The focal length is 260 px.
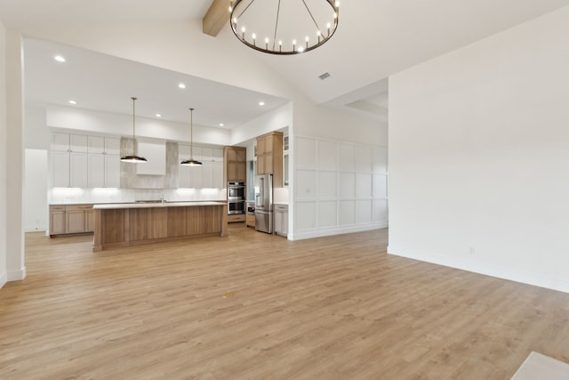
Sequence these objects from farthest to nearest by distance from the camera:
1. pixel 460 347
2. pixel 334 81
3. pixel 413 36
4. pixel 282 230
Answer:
pixel 282 230 > pixel 334 81 > pixel 413 36 > pixel 460 347

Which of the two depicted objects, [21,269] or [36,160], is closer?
[21,269]

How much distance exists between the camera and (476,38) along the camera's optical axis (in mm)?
4082

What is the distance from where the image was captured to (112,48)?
4438 millimetres

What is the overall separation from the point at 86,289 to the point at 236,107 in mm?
5412

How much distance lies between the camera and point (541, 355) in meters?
1.83

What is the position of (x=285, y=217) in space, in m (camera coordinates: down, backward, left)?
(0.76, -7.09, -0.04)

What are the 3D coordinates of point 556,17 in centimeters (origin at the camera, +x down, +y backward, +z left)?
(-232, -344, -365)

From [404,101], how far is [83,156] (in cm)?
889

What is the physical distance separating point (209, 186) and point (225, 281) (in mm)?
6597

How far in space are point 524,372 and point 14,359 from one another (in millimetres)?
3616

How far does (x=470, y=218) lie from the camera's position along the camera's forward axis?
13.8ft

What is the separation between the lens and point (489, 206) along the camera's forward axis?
4012 mm

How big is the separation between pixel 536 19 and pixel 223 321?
5653 mm

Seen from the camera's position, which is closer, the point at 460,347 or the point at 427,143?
the point at 460,347

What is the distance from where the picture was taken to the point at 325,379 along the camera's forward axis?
5.81 feet

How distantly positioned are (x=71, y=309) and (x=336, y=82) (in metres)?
6.14

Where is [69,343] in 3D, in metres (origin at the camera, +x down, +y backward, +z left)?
(1.31, -2.19, 1.83)

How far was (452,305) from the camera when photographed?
2.94m

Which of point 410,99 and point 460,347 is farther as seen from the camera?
point 410,99

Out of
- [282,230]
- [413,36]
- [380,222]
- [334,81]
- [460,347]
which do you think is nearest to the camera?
[460,347]

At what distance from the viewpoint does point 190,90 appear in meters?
5.99

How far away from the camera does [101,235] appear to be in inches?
221
